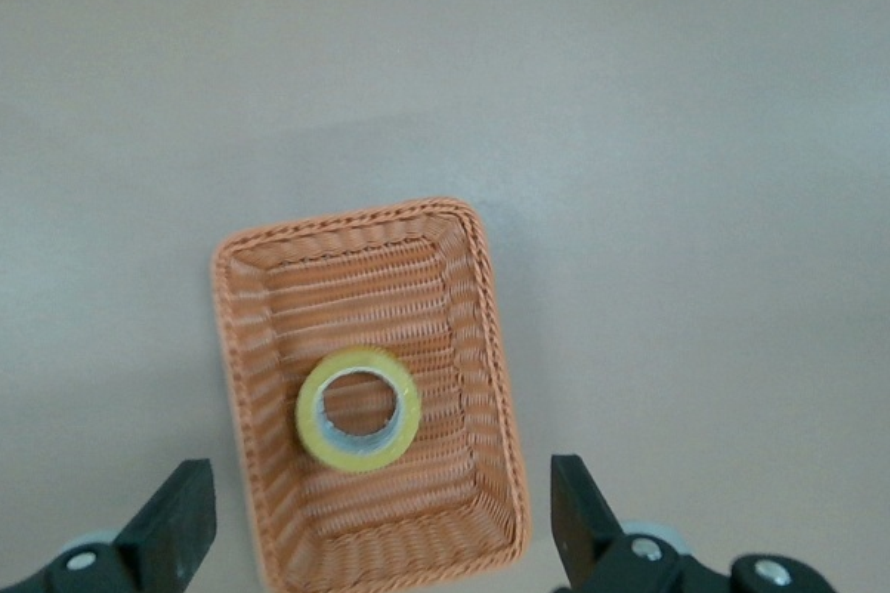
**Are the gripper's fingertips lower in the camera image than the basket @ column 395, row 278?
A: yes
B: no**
A

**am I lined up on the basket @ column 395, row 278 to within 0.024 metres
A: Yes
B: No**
A

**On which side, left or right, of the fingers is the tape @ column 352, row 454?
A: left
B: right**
A

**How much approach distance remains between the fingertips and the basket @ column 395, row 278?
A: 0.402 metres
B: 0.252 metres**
A

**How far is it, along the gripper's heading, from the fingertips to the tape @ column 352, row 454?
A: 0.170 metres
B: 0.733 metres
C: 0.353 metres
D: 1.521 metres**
C

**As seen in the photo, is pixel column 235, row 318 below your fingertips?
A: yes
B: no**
B

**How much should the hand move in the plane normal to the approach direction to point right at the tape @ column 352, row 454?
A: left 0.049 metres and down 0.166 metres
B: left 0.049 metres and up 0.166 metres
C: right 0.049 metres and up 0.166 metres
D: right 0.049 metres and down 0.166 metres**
A

